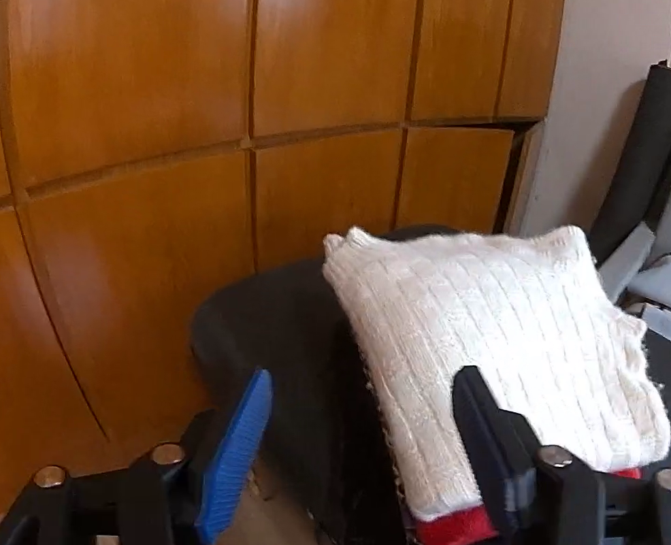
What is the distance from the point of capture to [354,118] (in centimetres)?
87.9

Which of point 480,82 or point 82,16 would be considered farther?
point 480,82

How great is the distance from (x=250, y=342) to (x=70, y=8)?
566 mm

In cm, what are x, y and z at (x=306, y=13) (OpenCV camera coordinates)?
(-6.1, -49.0, 69.2)

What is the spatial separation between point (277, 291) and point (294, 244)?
1.040ft

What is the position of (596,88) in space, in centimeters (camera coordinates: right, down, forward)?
(94.8, -67.4, 121.6)

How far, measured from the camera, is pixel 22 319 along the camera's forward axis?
2.004ft

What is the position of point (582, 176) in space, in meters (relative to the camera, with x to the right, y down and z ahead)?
(0.934, -0.361, 1.369)

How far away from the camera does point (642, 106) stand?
1027 millimetres

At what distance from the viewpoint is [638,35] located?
99.8 cm

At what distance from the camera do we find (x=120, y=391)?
0.817m

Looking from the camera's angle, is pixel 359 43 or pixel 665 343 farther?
pixel 359 43

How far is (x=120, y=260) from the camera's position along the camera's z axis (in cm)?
70.3

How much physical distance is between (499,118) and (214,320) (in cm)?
109.2

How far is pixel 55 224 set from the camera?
594 millimetres

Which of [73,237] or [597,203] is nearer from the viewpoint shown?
[73,237]

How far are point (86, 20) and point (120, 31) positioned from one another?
0.063m

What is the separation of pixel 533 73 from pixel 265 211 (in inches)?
42.33

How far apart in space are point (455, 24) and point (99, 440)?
1362 millimetres

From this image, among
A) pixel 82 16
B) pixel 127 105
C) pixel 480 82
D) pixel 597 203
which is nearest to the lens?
pixel 82 16

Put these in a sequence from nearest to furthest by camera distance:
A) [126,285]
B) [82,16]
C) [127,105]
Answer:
[82,16] → [127,105] → [126,285]

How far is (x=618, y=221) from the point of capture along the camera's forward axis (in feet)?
3.622

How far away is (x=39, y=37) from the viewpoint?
43.2 cm
